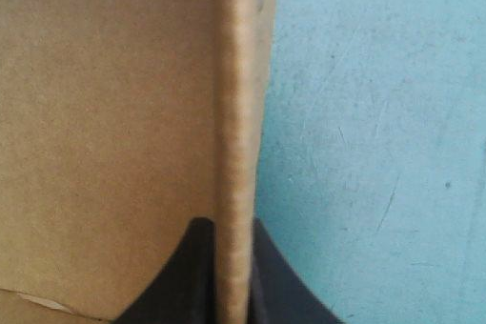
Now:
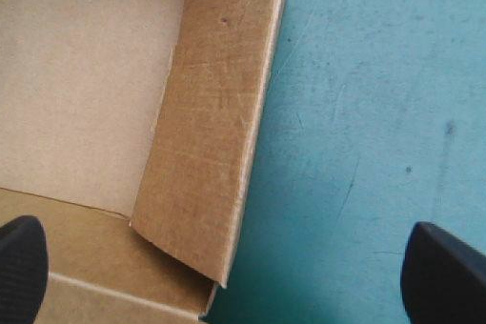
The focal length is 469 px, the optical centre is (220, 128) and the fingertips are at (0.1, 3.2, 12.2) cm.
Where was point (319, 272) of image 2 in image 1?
[358, 282]
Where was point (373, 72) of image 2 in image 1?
[415, 90]
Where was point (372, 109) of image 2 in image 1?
[413, 125]
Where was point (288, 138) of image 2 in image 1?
[330, 152]
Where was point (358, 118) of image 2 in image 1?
[400, 134]
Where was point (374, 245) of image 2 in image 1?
[412, 257]
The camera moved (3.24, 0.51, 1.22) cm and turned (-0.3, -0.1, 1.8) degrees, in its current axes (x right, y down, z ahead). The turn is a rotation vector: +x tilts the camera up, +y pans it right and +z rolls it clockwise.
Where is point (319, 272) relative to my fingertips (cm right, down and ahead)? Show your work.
Same point in image 1: (358, 282)
Lens distortion: small
Without the rotation = (358, 282) rotated by (0.3, 0.1, -1.8) degrees = (363, 275)
Disparity in x = 363 - 319 = 44 px
Pixels from centre = 363 - 220 = 143 px
Depth = (focal length × move right - pixels from centre × move ahead) / disparity = (469 × 3.24 - 143 × 1.22) / 44 = (1519.56 - 174.46) / 44 = 1345.1 / 44 = 30.6 cm
Right of the camera = (x - centre x) × depth / focal length = (319 - 220) × 30.6 / 469 = 6.5 cm
Down from the camera = (y - centre y) × depth / focal length = (272 - 128) × 30.6 / 469 = 9.4 cm
Offset = (right, down, depth) - fingertips = (6.5, 9.4, 30.6) - (0.1, 3.2, 12.2) = (6.4, 6.2, 18.4) cm
If I closed now, would that point be between the fingertips? no
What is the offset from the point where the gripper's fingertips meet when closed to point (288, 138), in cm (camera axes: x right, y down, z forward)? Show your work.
Same point in image 1: (330, 152)
Lens distortion: small
Without the rotation = (330, 152) rotated by (0.3, 0.1, -1.8) degrees = (331, 146)
Disparity in x = 331 - 288 = 43 px
Pixels from centre = 331 - 220 = 111 px
Depth = (focal length × move right - pixels from centre × move ahead) / disparity = (469 × 3.24 - 111 × 1.22) / 43 = (1519.56 - 135.42) / 43 = 1384.14 / 43 = 32.2 cm
Right of the camera = (x - centre x) × depth / focal length = (288 - 220) × 32.2 / 469 = 4.7 cm
Down from the camera = (y - centre y) × depth / focal length = (138 - 128) × 32.2 / 469 = 0.7 cm
Offset = (right, down, depth) - fingertips = (4.7, 0.7, 32.2) - (0.1, 3.2, 12.2) = (4.6, -2.5, 20.0) cm
If I closed now, would that point be between the fingertips? no
